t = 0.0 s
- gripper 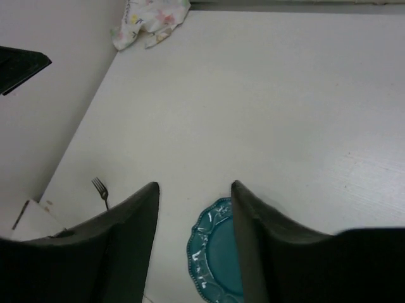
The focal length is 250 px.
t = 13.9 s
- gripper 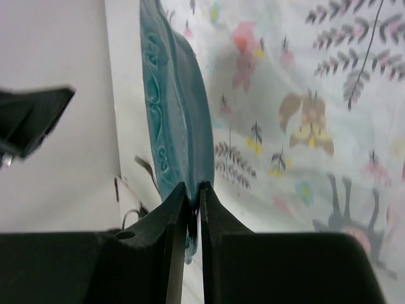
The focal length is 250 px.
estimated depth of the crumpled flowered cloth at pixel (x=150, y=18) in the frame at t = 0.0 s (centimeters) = 74.9
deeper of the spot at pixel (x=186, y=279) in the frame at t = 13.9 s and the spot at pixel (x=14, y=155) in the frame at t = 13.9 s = spot at pixel (x=14, y=155) in the frame at t = 13.9 s
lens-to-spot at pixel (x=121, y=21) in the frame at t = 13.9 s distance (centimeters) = 57.9
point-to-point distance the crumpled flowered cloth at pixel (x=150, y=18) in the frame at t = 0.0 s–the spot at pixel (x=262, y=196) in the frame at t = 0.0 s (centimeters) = 62.4
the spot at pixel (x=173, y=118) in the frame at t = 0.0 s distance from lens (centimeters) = 61.4
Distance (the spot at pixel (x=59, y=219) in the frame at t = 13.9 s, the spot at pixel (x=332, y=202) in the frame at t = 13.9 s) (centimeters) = 81.5
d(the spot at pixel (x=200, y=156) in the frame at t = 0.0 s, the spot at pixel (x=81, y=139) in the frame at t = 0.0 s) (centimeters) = 40.5
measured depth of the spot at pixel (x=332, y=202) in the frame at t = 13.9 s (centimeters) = 24.0
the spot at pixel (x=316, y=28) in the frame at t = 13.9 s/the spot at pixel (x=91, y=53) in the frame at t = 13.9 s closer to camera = spot at pixel (x=316, y=28) in the frame at t = 13.9 s
